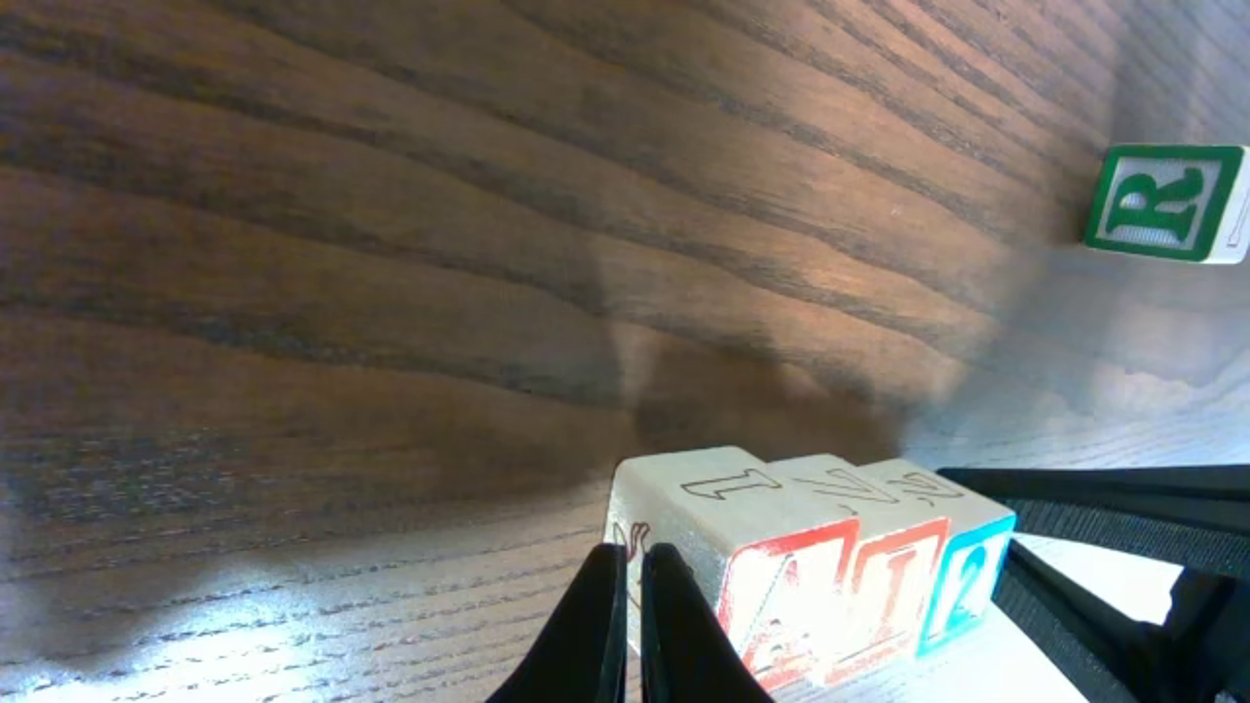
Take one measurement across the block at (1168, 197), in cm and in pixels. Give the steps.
Real span ≈ 3.0 cm
Endpoints: (1166, 259), (1170, 146)
Span in the image = √((1170 − 1166)² + (259 − 146)²) = 113 px
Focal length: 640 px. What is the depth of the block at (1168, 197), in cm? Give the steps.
Distance = focal length × real span / span in the image = 640 × 3.0 / 113 = 17.0 cm
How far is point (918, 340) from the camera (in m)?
0.153
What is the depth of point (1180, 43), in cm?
18.5
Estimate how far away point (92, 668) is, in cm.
7.5
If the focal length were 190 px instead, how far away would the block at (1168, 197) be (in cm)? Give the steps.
Distance = focal length × real span / span in the image = 190 × 3.0 / 113 = 5.0 cm
